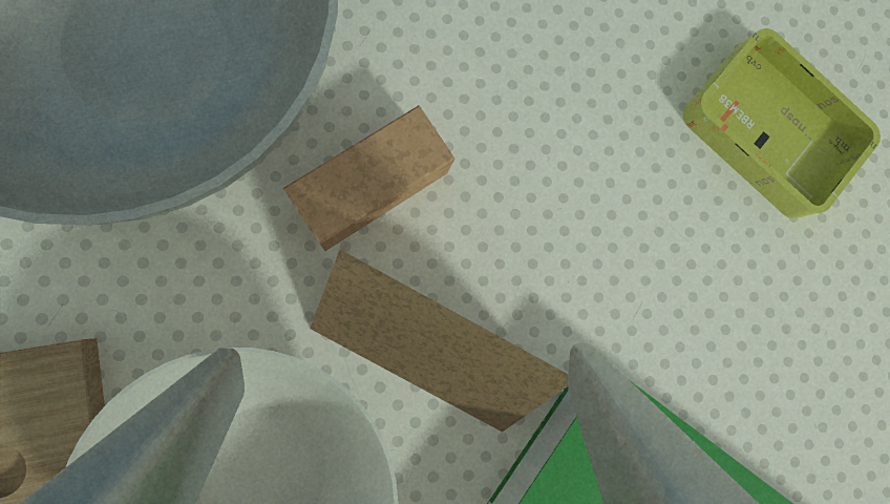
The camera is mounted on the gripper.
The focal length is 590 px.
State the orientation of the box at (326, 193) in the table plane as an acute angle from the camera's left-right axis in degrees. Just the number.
34
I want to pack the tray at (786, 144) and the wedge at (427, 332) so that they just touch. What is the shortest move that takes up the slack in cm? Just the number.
12.6
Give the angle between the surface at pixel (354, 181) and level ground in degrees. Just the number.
0
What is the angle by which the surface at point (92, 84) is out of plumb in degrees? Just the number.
90
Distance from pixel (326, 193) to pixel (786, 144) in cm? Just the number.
20.4
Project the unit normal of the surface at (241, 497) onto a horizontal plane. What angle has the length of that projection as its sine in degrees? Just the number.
0
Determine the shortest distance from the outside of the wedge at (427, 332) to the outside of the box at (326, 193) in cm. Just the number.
0.9
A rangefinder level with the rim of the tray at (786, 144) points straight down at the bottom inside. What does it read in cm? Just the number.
1.2
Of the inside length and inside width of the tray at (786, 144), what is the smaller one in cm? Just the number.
4.6
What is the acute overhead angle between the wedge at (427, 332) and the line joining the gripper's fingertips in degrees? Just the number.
29
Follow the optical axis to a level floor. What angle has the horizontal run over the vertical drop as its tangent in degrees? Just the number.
9
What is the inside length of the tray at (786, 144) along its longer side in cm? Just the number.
6.6
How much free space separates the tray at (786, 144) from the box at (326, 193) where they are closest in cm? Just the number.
11.0
